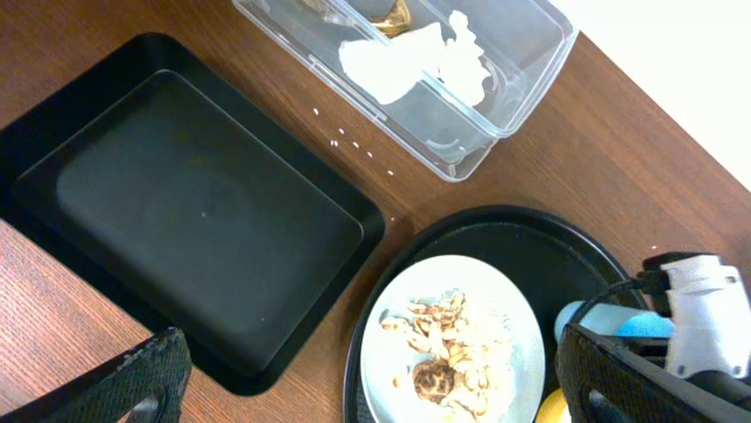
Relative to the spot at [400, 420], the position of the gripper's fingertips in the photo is higher.
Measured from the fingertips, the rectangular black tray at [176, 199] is 11.6 in away.
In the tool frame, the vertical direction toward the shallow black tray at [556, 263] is down.
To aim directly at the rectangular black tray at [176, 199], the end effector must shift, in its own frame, down.
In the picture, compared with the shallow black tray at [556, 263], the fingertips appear lower.
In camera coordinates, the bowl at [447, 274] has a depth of 14.7 in.
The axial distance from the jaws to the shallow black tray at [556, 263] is 11.3 in.
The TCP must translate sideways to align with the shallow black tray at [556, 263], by 8.0 in to the right.
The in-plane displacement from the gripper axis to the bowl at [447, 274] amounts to 2.8 in to the right and 5.8 in down.
